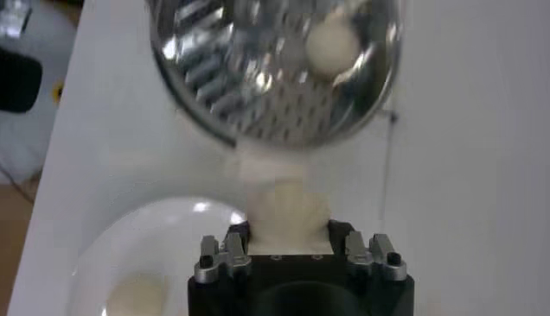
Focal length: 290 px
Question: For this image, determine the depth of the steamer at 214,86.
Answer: about 35.0 centimeters

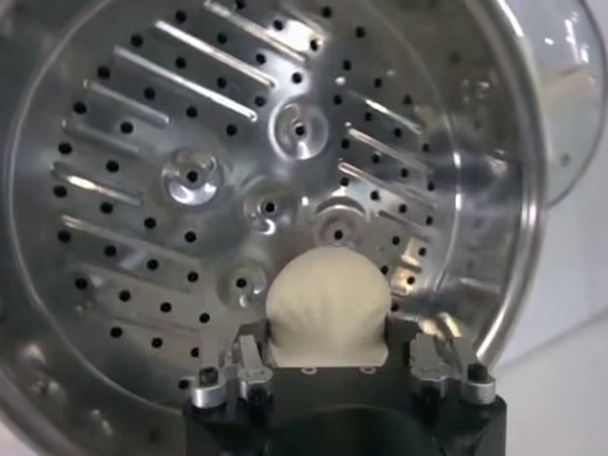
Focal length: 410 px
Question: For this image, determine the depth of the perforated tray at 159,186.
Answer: about 23.8 centimeters

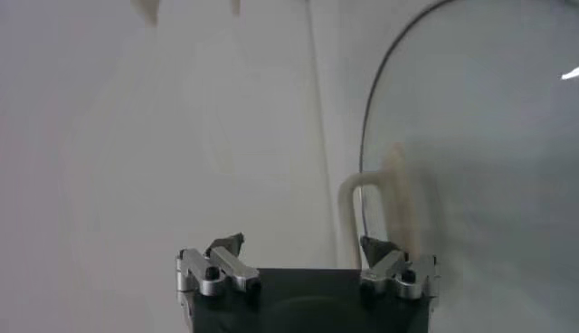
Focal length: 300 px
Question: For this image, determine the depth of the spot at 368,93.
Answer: about 31.3 centimeters

